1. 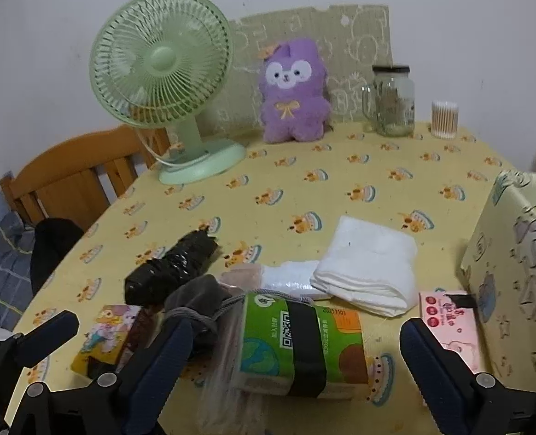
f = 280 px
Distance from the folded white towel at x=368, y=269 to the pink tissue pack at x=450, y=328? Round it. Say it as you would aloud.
Three inches.

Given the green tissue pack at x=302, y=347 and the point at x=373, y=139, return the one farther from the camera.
The point at x=373, y=139.

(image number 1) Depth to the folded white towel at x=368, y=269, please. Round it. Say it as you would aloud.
Seven inches.

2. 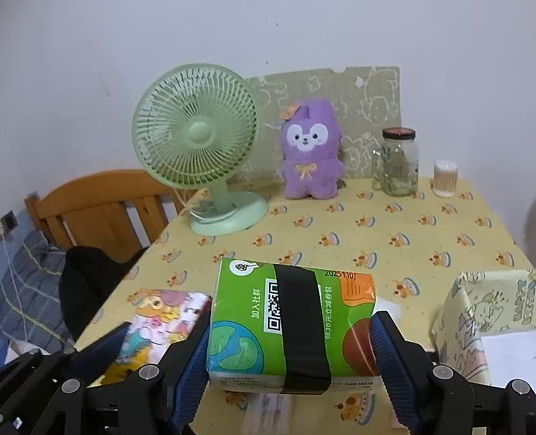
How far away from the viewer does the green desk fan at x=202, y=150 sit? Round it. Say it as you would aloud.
Seventeen inches.

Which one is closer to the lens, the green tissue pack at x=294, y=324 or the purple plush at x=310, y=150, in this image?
The green tissue pack.

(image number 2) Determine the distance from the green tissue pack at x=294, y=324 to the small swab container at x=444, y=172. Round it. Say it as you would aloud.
Twenty-two inches.

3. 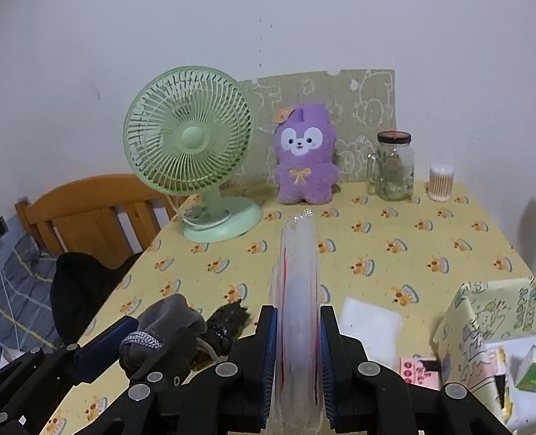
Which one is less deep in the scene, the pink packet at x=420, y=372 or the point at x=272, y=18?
The pink packet at x=420, y=372.

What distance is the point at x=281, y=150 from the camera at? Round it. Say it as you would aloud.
Twenty-four inches.

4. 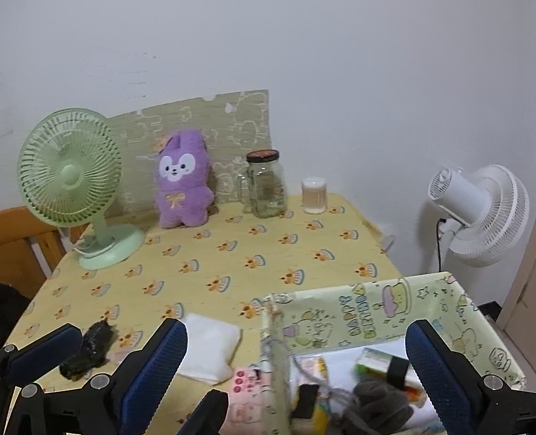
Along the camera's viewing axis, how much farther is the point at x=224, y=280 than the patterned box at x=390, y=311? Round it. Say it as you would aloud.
Seven inches.

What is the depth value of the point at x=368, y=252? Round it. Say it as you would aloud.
Eighteen inches.

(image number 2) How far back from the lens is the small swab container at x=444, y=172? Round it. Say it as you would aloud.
Twenty inches.

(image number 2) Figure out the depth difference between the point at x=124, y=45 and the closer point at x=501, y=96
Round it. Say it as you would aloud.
Six inches.

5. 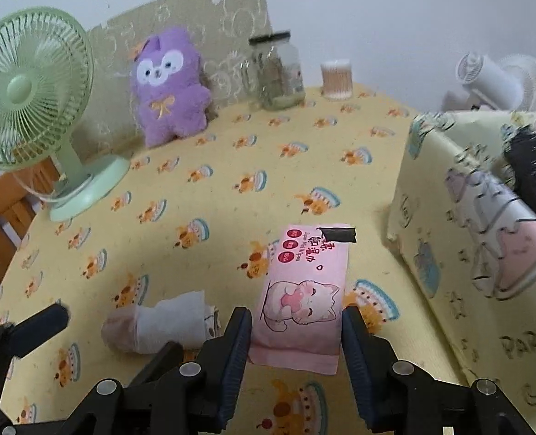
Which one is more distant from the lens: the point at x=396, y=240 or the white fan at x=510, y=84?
The white fan at x=510, y=84.

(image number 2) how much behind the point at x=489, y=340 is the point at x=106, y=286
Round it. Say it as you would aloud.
Twenty-three inches.

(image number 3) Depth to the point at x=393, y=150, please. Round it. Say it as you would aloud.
Twenty inches.

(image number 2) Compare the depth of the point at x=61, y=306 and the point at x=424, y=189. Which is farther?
The point at x=61, y=306.

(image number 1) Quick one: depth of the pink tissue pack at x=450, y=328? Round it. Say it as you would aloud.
Six inches.

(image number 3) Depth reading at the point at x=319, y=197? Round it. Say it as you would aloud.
Twenty-three inches.

